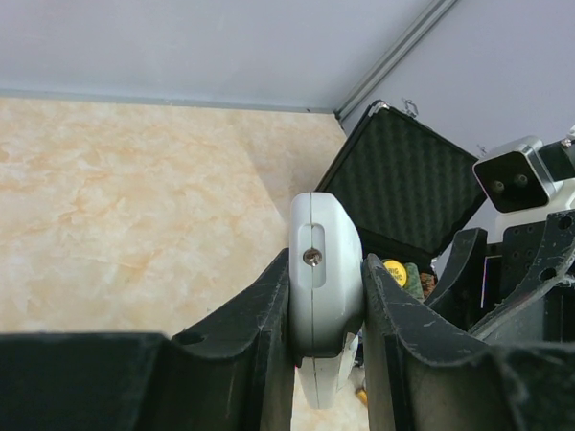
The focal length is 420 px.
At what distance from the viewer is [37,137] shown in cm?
52.2

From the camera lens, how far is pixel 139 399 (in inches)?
1.40

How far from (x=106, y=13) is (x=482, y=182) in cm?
48.1

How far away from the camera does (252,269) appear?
587mm

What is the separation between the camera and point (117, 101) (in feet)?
2.036

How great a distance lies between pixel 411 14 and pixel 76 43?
1.928 ft

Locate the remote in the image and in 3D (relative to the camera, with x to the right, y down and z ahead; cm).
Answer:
(326, 268), at (1.1, 1.4, 11.1)

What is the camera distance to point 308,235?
11.7cm

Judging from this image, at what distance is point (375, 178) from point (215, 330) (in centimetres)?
59.5

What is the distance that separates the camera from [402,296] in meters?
0.098

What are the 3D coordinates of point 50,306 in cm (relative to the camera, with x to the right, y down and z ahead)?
(-23.3, 9.0, 43.3)

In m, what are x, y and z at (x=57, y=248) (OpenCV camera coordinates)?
(-0.244, 0.035, 0.465)

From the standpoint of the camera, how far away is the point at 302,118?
860 mm

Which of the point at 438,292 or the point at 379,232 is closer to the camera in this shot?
the point at 438,292

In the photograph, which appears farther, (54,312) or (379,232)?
(379,232)

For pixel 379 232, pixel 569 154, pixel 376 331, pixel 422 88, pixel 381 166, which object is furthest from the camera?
pixel 422 88

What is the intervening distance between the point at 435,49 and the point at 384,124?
34.4 cm

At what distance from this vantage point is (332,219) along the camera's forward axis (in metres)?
0.117
